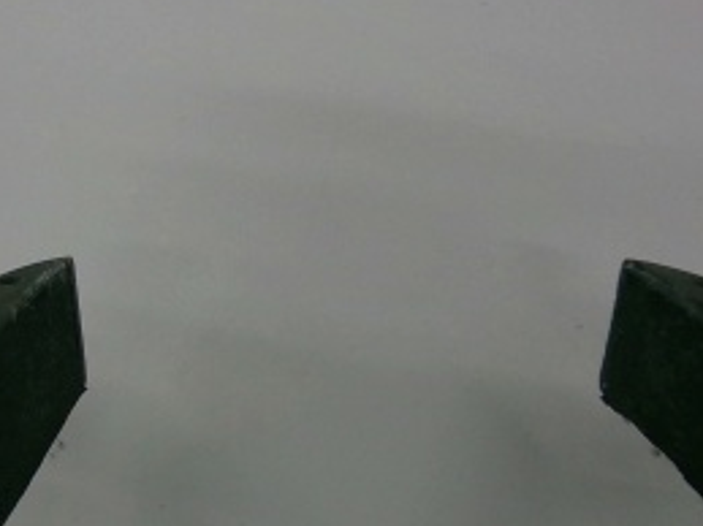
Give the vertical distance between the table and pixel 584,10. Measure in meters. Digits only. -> 0.000
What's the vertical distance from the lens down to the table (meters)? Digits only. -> 0.113
